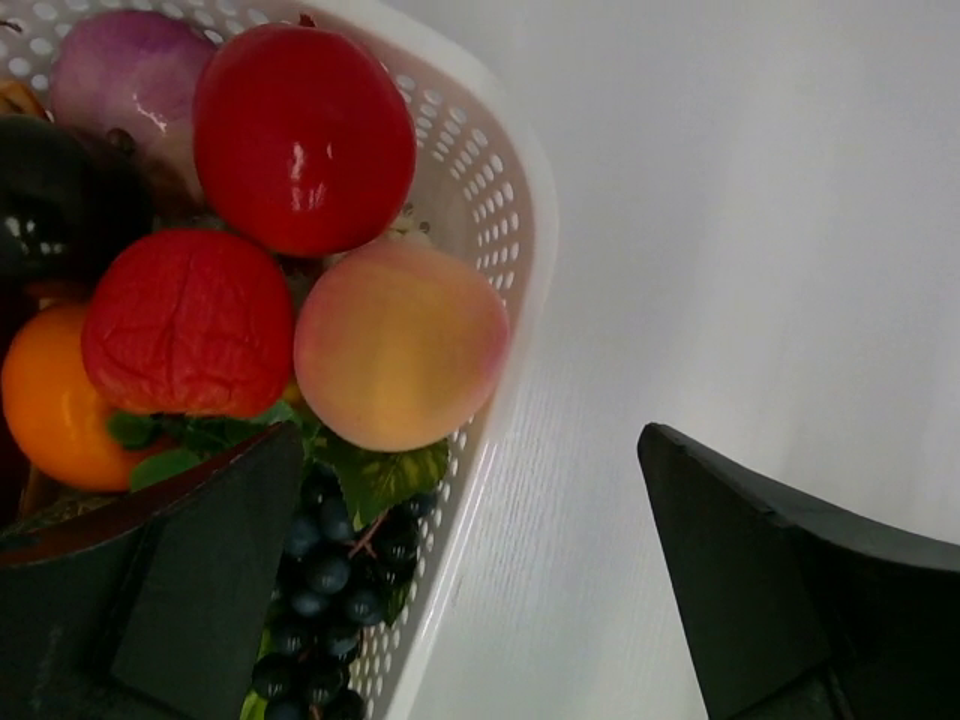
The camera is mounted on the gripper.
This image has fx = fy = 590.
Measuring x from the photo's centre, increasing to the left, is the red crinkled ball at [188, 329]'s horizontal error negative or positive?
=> Positive
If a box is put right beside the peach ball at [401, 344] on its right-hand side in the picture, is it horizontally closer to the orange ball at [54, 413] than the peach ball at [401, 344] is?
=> No
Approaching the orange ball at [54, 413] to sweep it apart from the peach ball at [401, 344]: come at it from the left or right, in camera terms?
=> Right
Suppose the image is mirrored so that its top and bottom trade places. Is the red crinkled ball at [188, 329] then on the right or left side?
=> Left
